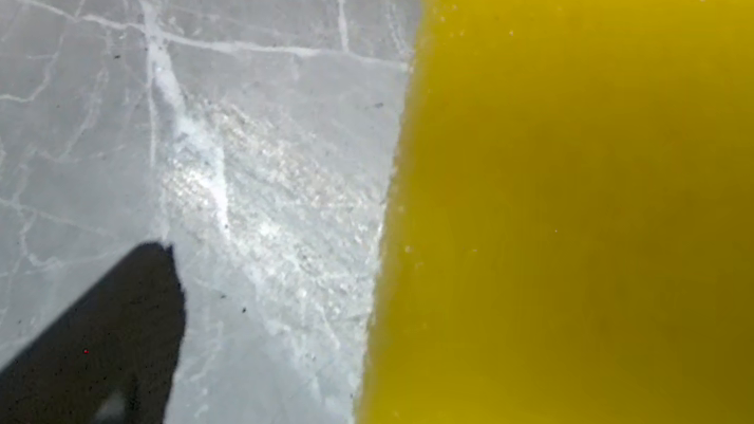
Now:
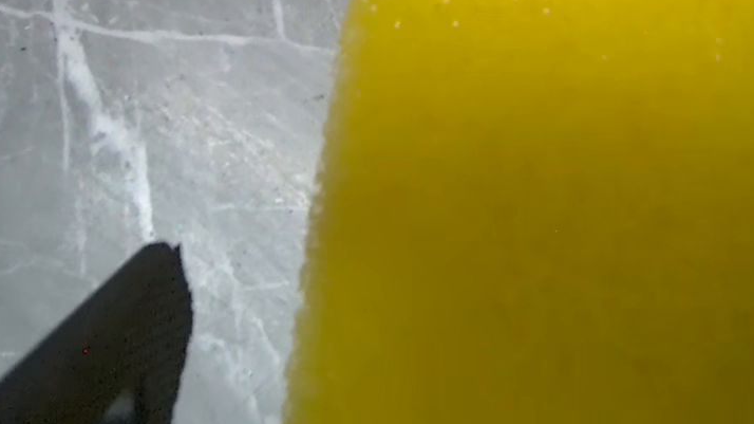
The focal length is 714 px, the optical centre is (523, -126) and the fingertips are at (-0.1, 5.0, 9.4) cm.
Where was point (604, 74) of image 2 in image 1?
[637, 76]
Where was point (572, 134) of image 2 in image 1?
[611, 128]
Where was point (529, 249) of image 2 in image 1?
[574, 226]
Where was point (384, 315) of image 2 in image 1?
[451, 280]
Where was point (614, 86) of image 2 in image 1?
[645, 86]
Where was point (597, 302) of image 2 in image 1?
[632, 273]
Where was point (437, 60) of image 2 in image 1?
[496, 64]
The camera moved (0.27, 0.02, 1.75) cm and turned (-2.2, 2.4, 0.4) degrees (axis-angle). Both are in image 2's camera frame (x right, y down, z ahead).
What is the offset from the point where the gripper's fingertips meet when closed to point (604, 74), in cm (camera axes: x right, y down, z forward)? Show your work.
Match in image 1: (637, 76)
Lens distortion: small, but non-square pixels can throw off triangulation
Estimated depth ~ 9.0 cm
Right of the camera = (x - centre x) * depth / focal length = (604 - 523) * 9.0 / 714 = 1.0 cm
Down from the camera = (y - centre y) * depth / focal length = (74 - (-126)) * 9.0 / 714 = 2.5 cm
From the fingertips = (right, down, depth) - fingertips = (1.0, 2.5, 9.0) - (-0.1, 5.0, 9.4) = (1.1, -2.5, -0.4) cm
Would closing now pinch that exact spot? no
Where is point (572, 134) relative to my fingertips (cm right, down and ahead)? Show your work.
Match in image 1: (611, 128)
Lens distortion: small
Corrected for the turn = (611, 128) rotated by (2.2, -2.4, -0.4) degrees = (581, 96)
Disparity in y = 96 - 134 = -38 px
Pixels from centre = 96 - (-126) = 222 px
Depth = (focal length * move down - pixels from centre * move ahead) / disparity = (714 * 0.02 - 222 * 1.75) / (-38) = (14.28 - 388.5) / (-38) = -374.22 / (-38) = 9.8 cm
Right of the camera ~ 0.7 cm
Down from the camera ~ 3.4 cm
From the fingertips = (right, down, depth) - fingertips = (0.7, 3.4, 9.8) - (-0.1, 5.0, 9.4) = (0.8, -1.6, 0.4) cm
Would closing now pinch that exact spot? maybe
